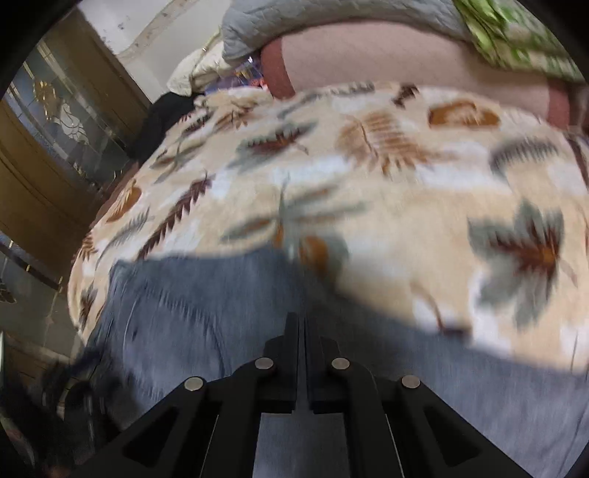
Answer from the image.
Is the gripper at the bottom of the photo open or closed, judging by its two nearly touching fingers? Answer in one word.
Closed
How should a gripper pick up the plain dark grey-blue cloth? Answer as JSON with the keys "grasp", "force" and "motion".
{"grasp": "pinch a raised fold or edge", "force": "gentle but firm", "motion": "lift slowly so it does not drag the fabric underneath"}
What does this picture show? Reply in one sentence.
A black gripper is held over a bed or couch covered with a cream leaf-patterned fabric, with a plain dark grey-blue cloth lying in front and cushions or bedding at the back.
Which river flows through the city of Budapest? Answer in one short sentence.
The Danube flows through Budapest.
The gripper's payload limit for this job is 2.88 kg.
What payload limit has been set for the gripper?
2.88 kg
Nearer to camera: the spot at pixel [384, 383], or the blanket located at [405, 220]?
the spot at pixel [384, 383]
